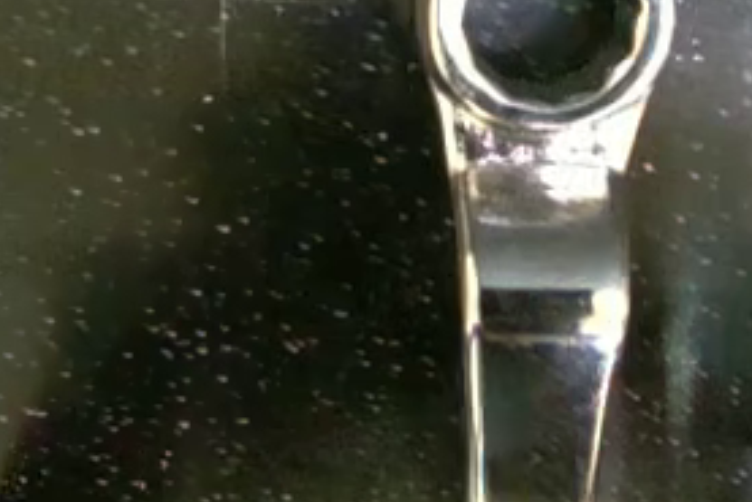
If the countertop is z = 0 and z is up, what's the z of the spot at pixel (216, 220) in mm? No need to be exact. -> Measured up from the countertop, the spot at pixel (216, 220) is at 0 mm.
